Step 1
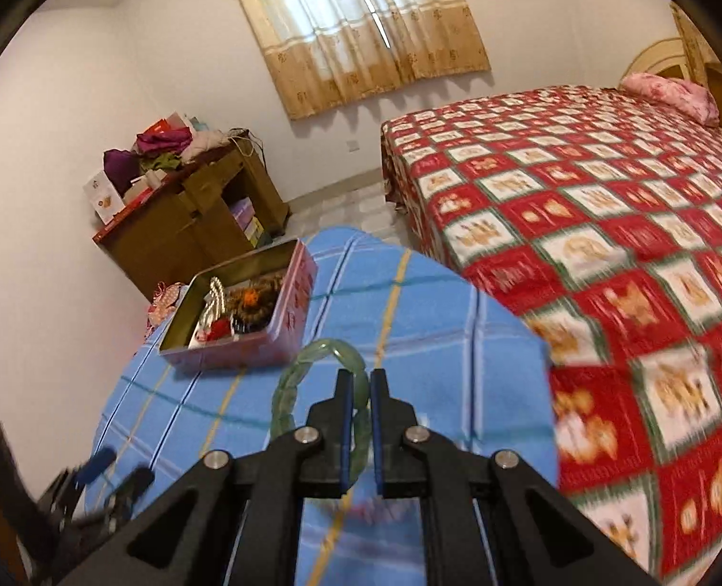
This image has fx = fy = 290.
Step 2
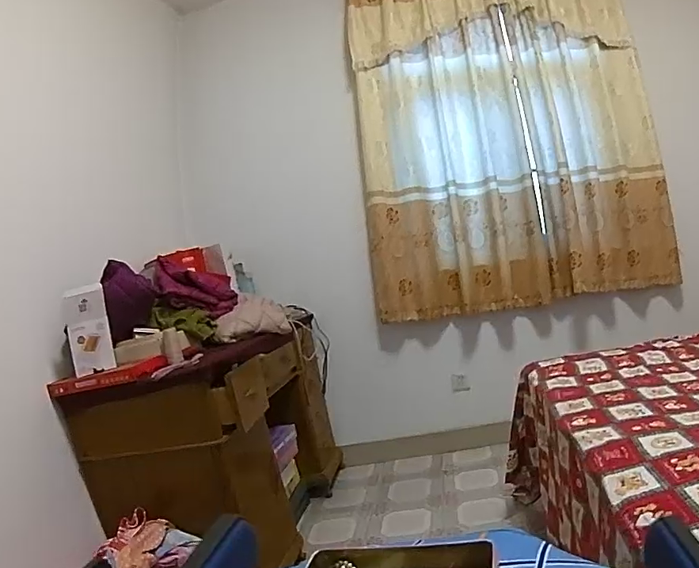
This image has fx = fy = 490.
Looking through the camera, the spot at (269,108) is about 2382 mm away.
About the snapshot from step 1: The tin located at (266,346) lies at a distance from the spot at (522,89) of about 2525 mm.
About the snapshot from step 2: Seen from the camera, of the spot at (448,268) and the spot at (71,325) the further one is the spot at (448,268).
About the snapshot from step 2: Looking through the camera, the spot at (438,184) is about 2202 mm away.
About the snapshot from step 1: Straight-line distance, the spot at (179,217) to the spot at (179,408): 1021 mm.
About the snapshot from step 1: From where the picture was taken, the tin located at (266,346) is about 258 mm away.
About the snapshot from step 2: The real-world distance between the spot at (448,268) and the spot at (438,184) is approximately 393 mm.
